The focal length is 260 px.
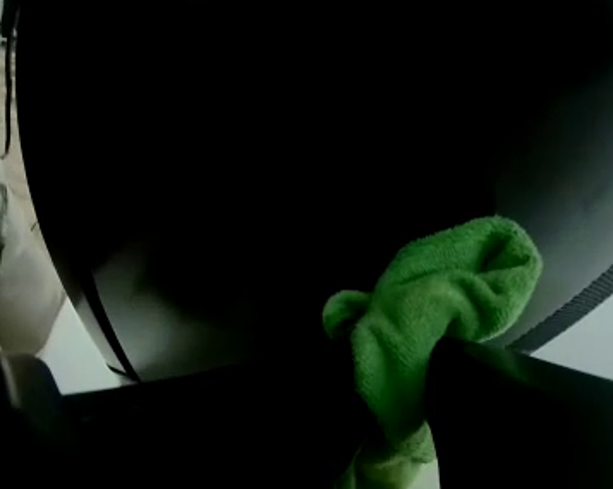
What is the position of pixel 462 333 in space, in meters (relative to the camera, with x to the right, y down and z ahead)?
(0.057, 0.036, 0.084)

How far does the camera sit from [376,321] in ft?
0.300

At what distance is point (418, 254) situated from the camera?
92 mm

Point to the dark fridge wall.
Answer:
(359, 42)

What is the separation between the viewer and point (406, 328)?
0.279ft

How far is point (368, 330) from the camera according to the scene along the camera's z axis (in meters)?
0.091

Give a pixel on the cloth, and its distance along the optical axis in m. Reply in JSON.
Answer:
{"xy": [436, 297], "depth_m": 0.084}

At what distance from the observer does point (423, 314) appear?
8.4 centimetres

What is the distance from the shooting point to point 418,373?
0.084 meters

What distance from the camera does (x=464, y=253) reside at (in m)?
0.086

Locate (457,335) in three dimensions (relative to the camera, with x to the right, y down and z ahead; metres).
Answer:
(0.055, 0.037, 0.085)

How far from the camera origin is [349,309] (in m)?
0.111
